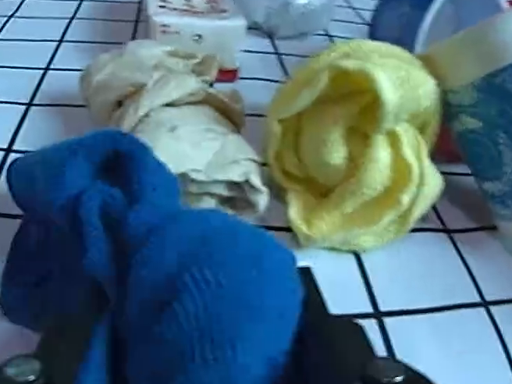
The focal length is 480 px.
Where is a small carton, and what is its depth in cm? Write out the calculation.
Pixel: (191, 15)
Edges: (147, 23), (246, 23)
Apparent size = 246 - 147 = 99 px
Real size ~ 5.1 cm
Distance = focal length * real size / apparent size = 480 * 5.1 / 99 = 24.7 cm
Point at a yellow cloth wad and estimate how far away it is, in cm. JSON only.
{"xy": [356, 121], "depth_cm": 14.9}
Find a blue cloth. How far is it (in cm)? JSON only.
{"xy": [204, 296], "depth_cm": 8.8}
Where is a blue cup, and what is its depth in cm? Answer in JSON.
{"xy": [508, 75], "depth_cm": 13.9}
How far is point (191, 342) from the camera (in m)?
0.086
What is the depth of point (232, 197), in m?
0.161
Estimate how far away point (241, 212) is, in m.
0.162
